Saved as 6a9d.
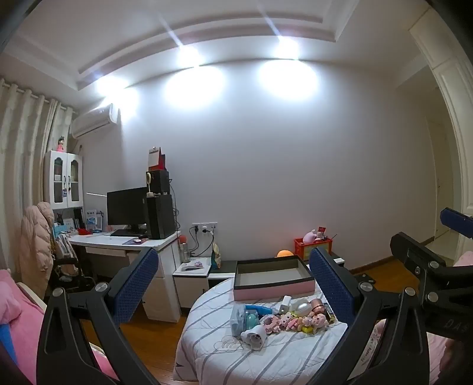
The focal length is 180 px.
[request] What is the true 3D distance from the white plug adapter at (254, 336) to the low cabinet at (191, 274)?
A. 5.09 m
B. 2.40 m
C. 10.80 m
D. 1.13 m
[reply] D
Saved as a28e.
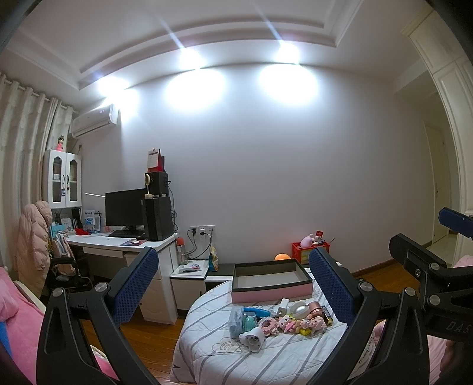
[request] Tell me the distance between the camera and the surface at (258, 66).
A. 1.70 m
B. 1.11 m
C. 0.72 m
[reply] A
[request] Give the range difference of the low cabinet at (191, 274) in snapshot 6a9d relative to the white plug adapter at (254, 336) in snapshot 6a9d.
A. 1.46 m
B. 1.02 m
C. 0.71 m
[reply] B
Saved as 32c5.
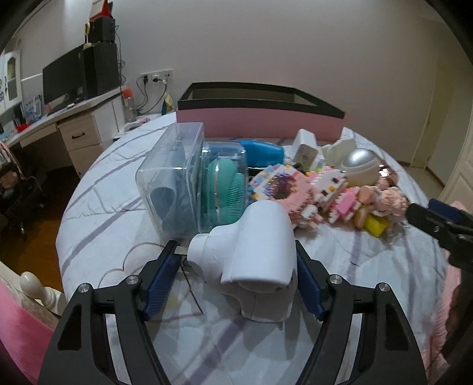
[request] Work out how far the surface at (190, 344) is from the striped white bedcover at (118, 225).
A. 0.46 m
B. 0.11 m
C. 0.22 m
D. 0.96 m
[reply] B
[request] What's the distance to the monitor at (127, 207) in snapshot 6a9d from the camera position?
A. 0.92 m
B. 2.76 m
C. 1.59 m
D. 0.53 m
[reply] C
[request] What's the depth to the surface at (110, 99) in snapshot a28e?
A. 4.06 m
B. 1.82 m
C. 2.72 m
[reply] B
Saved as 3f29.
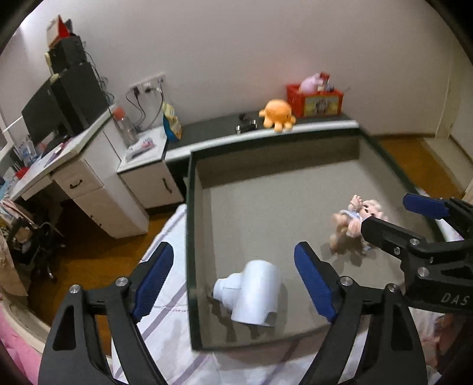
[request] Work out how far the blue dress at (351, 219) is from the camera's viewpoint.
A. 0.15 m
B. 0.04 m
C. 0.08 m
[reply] A
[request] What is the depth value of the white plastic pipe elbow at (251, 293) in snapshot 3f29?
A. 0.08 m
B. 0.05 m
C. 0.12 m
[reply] C
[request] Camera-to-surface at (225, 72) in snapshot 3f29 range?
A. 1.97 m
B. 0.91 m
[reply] B
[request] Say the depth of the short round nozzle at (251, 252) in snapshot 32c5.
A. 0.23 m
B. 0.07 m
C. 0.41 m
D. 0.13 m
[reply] B
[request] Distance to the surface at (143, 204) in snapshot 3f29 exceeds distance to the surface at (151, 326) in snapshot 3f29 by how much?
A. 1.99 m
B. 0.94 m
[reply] B
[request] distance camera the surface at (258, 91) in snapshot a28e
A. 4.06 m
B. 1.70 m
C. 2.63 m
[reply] B
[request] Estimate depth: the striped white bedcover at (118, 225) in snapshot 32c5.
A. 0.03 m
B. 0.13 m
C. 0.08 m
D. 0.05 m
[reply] B
